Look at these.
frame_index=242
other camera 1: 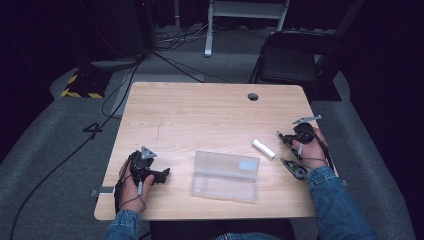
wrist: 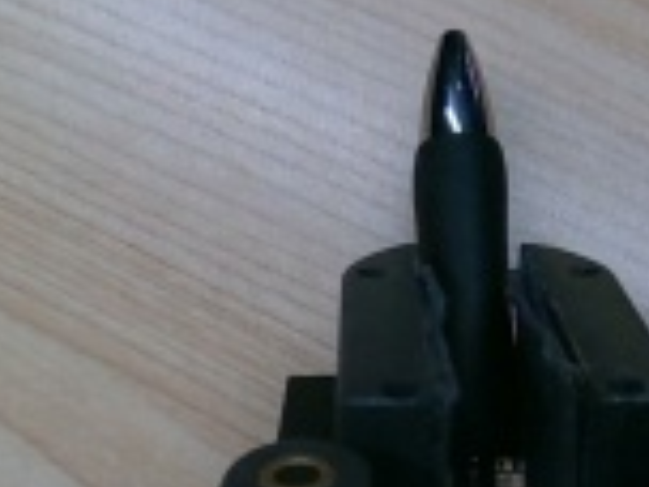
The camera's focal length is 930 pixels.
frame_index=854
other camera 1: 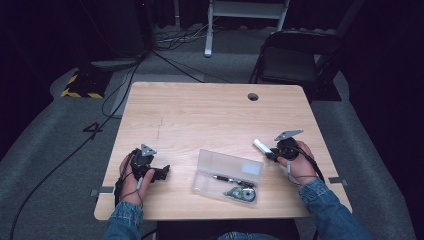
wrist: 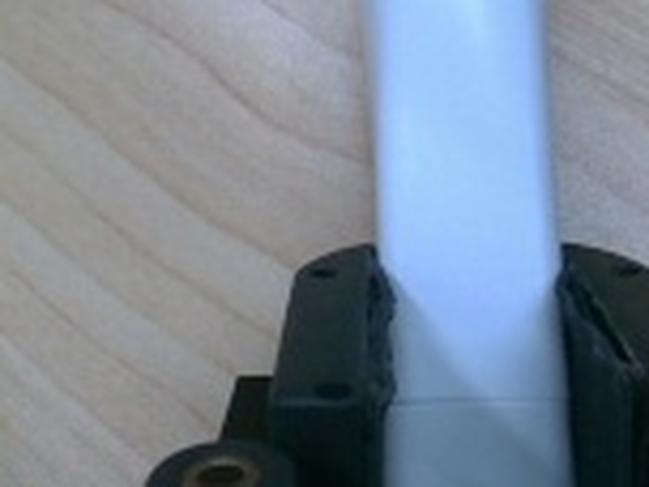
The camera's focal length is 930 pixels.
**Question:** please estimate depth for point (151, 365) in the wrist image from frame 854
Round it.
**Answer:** Around 5 in

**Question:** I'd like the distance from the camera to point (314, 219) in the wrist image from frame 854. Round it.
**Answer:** Around 5 in

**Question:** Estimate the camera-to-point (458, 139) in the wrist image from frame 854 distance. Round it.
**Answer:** Around 3 in

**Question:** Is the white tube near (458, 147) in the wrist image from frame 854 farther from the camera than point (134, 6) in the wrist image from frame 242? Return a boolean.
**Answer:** False

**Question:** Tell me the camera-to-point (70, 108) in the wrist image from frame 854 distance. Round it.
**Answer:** Around 5 in

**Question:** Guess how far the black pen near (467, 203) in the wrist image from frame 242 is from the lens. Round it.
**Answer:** Around 4 in

